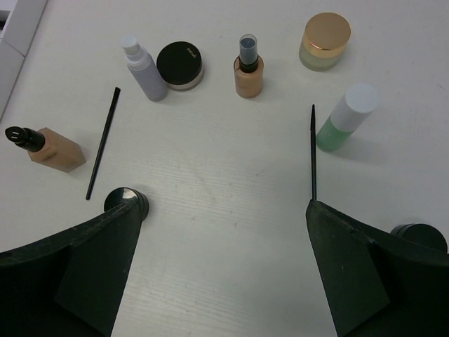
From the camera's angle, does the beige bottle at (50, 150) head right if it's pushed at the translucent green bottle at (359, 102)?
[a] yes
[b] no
a
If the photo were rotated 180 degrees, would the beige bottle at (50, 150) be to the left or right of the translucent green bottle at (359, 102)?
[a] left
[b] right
b
